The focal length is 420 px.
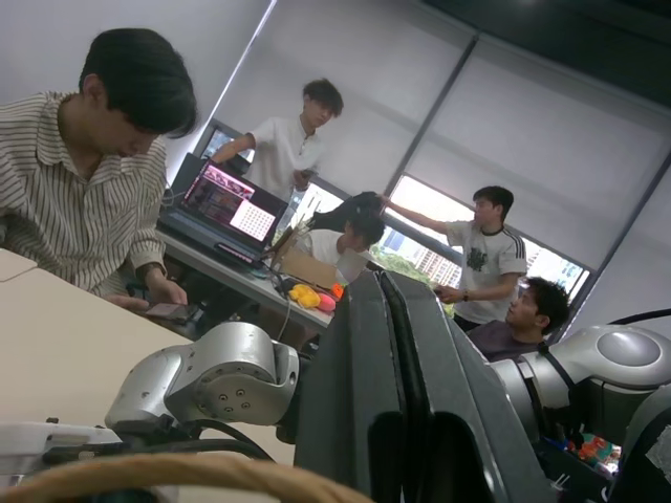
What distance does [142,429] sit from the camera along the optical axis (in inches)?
11.01

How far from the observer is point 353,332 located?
0.225 feet

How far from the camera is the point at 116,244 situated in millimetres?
993

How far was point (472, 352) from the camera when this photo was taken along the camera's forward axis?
7.0 cm

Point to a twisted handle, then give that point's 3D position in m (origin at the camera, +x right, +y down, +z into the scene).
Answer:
[157,478], at (-0.025, 0.031, 0.058)

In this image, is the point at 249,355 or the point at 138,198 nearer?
the point at 249,355

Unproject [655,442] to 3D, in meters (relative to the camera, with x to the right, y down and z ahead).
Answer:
(0.187, 0.109, 0.242)

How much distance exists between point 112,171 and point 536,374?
91.3 cm

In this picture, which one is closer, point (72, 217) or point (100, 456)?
point (100, 456)

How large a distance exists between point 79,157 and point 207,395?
0.745 metres

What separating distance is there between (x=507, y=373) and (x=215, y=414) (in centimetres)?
22.9

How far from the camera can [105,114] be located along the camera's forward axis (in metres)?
0.754

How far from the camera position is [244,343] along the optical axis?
296 mm

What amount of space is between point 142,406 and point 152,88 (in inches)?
24.90

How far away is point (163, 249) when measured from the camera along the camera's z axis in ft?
3.670

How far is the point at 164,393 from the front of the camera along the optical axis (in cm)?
29.3

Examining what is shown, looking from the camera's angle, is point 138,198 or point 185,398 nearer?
point 185,398

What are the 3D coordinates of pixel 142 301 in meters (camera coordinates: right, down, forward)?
(-0.472, 0.107, 0.995)
